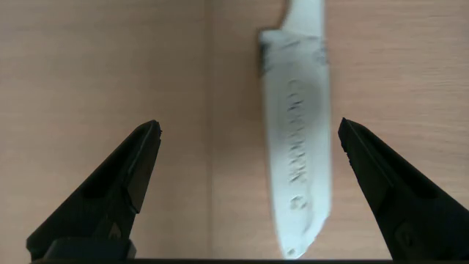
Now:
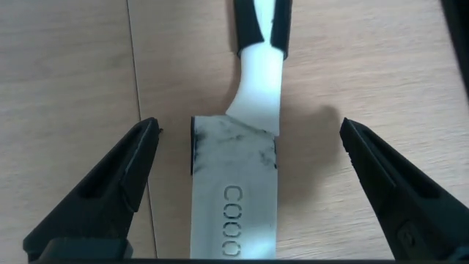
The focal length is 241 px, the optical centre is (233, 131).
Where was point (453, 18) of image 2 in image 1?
out of view
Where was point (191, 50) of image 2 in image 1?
out of view
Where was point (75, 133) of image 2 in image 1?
[159, 28]
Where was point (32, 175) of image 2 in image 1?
[128, 55]
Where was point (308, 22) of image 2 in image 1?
out of view
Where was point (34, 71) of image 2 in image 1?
out of view
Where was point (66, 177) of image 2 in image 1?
[151, 59]
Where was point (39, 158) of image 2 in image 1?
[133, 43]
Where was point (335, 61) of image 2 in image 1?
out of view
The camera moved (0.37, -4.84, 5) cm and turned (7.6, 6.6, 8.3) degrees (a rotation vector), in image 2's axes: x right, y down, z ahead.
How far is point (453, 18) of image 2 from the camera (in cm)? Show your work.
Match in image 1: out of view, so can't triangulate
Depth by eye ~ 15.5 cm
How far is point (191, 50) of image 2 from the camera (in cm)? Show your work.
Match in image 1: out of view, so can't triangulate
Depth by eye ~ 16.1 cm
